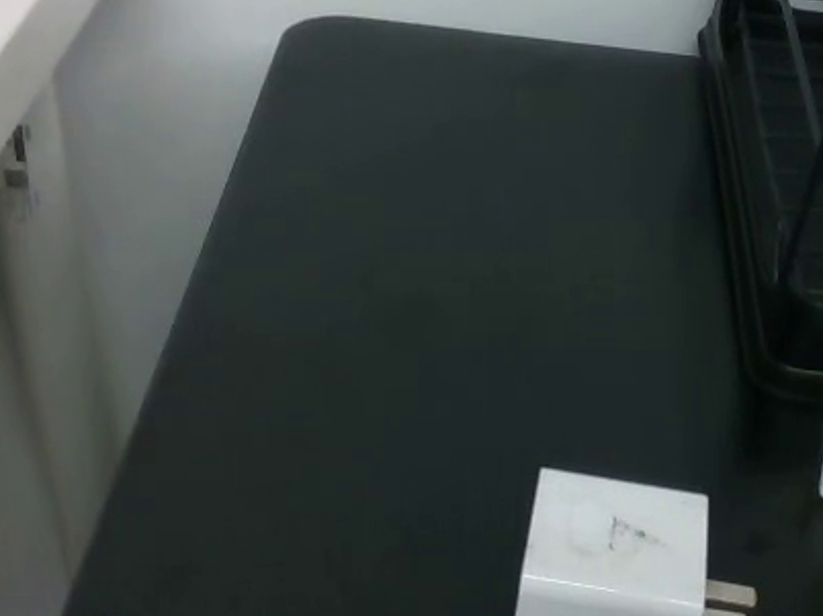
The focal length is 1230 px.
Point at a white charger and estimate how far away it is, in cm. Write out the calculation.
Pixel: (613, 561)
Opposite edges: (527, 550), (753, 589)
Apparent size = √((753 - 527)² + (589 - 550)²) = 229 px
Physical size ≈ 7.0 cm
Distance = focal length × physical size / apparent size = 1230 × 7.0 / 229 = 37.6 cm
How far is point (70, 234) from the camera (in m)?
0.599
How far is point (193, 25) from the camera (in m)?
0.690
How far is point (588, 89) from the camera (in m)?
0.648
